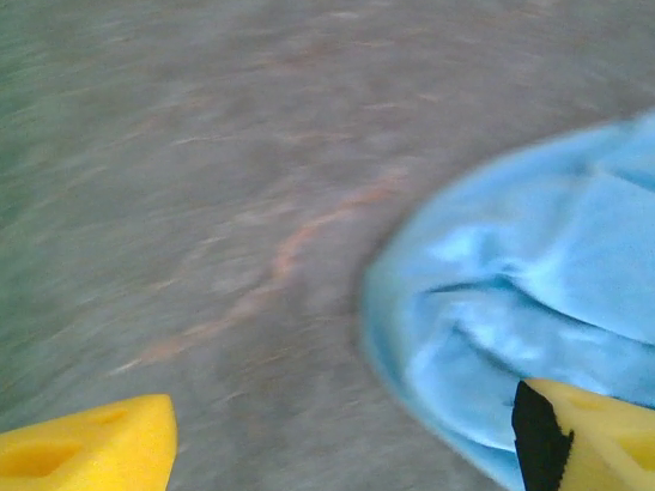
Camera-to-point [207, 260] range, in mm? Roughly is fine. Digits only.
245
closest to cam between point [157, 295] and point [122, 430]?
point [122, 430]
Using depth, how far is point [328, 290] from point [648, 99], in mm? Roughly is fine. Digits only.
228
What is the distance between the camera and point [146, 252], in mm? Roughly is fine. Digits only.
242
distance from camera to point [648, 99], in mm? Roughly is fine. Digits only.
279
